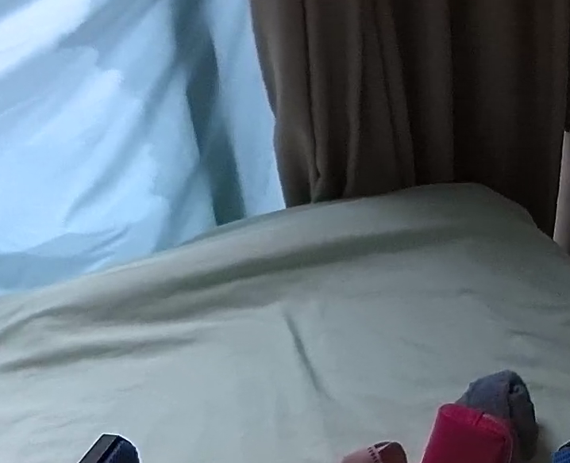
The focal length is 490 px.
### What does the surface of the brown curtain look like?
It is plain, with soft vertical folds running down it.

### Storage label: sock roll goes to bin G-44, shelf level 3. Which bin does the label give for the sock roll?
The label says the sock roll goes to bin G-44.

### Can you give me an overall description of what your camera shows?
I see a bed or similar soft surface covered in pale green fabric, with a light blue cloth and a dark brown curtain hanging behind it. Along the bottom edge are a few partly visible items, including a bright pinkish-red object, a grey-blue rolled cloth, a pink item and a dark blue and black object.

### Determine whether point (138, 154) is positioned at a distance of less than 390 millimetres from the camera. (Y/N)
N

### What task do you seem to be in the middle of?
It isn't clear from this view, but it may involve handling or tidying the small items lying on the bed.

### I want to know how far the light blue sheet at (30, 109) is from the camera.
822 millimetres

